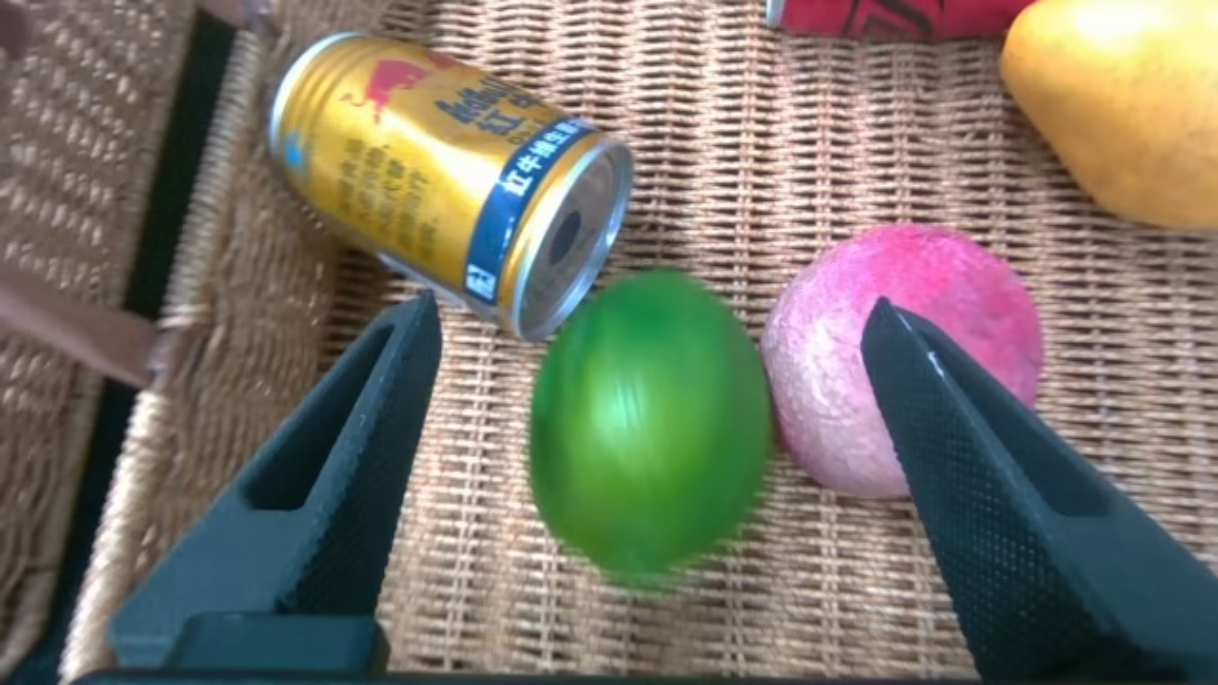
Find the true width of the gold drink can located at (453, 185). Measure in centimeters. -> About 6.3 cm
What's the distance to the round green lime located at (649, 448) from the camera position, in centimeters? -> About 13.6 cm
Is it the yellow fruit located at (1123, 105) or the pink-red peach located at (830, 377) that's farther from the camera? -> The yellow fruit
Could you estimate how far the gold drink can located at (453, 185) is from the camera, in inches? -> About 6.4 in
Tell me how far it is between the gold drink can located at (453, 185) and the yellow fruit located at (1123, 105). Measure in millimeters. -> About 184 mm
